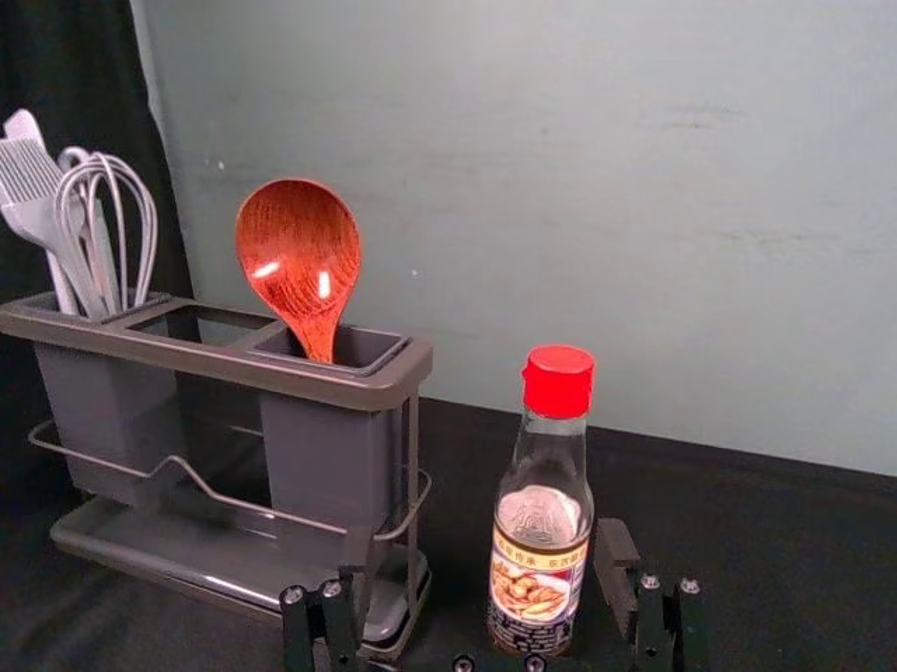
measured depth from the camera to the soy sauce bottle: 244 millimeters
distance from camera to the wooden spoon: 279 millimeters
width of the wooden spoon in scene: 57 millimeters
